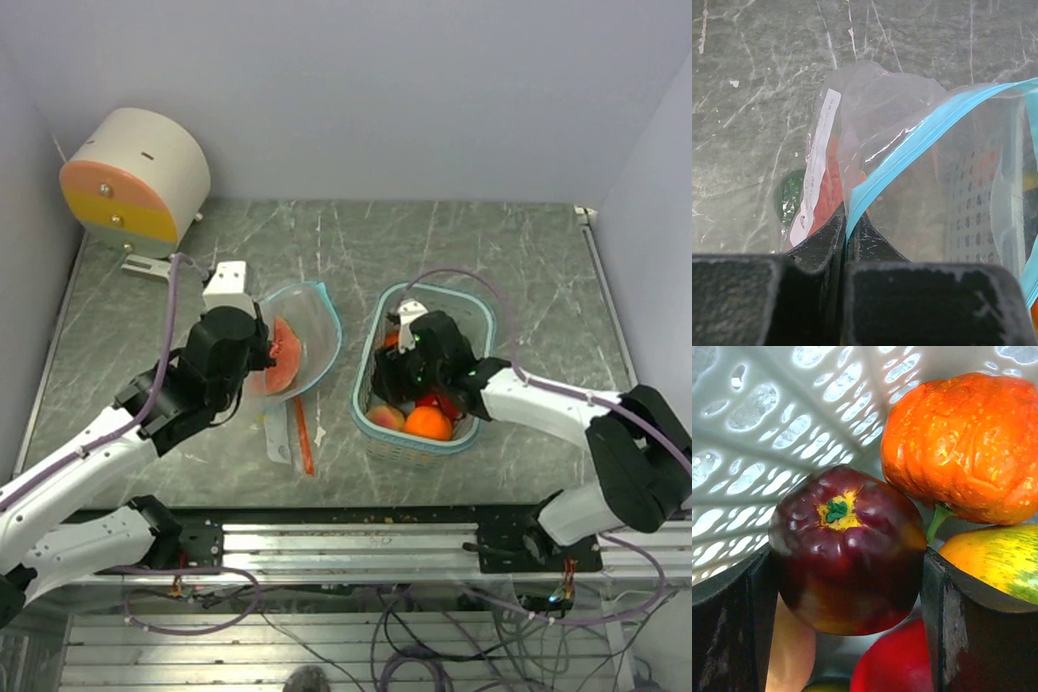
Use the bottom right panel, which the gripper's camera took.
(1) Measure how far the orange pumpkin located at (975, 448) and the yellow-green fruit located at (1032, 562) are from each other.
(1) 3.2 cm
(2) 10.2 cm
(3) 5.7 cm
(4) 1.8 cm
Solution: 3
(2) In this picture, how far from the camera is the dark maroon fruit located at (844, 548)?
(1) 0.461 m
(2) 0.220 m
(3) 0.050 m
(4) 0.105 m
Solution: 4
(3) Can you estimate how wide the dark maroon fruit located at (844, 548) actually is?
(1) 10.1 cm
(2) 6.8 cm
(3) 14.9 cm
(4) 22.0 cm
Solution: 2
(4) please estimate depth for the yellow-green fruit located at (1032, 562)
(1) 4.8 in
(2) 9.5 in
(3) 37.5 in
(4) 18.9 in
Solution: 1
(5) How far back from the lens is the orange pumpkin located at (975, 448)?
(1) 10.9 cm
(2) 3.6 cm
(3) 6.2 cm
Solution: 1
